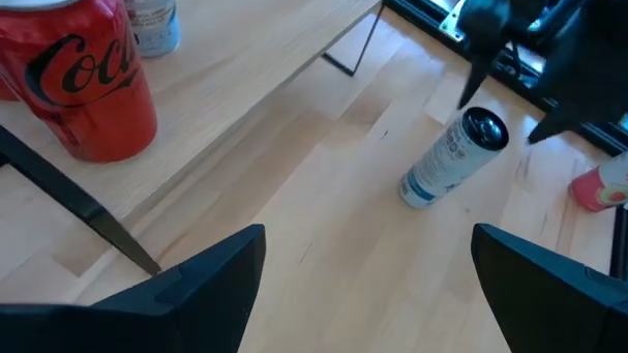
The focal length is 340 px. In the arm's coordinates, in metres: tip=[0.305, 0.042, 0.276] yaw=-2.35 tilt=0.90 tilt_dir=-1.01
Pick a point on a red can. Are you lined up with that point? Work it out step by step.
Red can: pixel (69, 60)
Spot straight below the gripper: (267, 329)
Gap right in the image ≈ -0.128 m
Gap up in the image ≈ 0.087 m
Image right, in the arm's axes = (cos(yaw), sin(yaw)) = (cos(-2.35), sin(-2.35)) = (-0.703, -0.711)
Image up, in the arm's axes = (-sin(yaw), cos(yaw)) = (0.711, -0.703)
Move = gap right · image right + gap up · image up = -0.128 · (-0.703, -0.711) + 0.087 · (0.711, -0.703) = (0.152, 0.030) m
New position = tip + move = (0.305, 0.042) + (0.152, 0.030) = (0.457, 0.072) m
Length of the move = √(0.152² + 0.030²) = 0.155 m
Lined up (within 0.02 m)? 0.155 ≥ 0.02, so no
